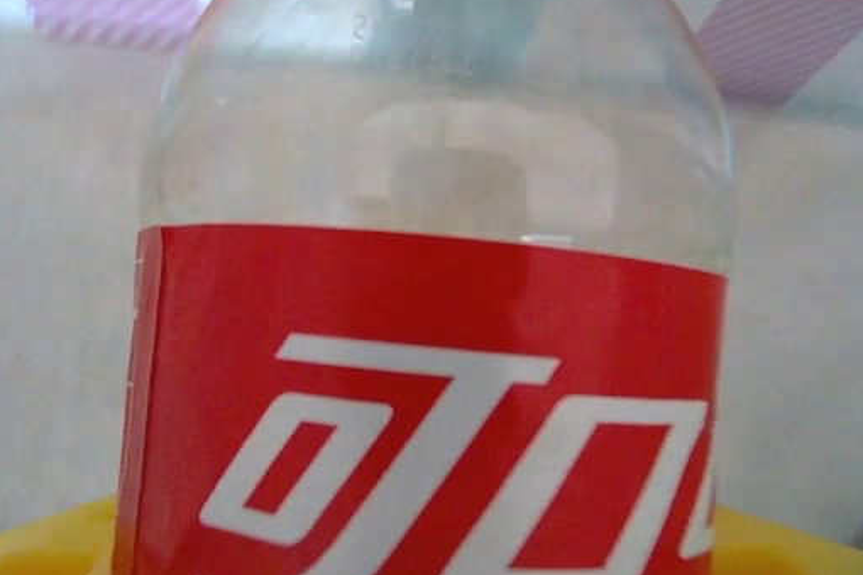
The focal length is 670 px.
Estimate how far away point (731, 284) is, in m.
0.343
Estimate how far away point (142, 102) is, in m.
0.340
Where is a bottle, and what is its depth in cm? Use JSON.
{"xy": [434, 452], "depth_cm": 4.9}
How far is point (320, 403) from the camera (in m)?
0.050
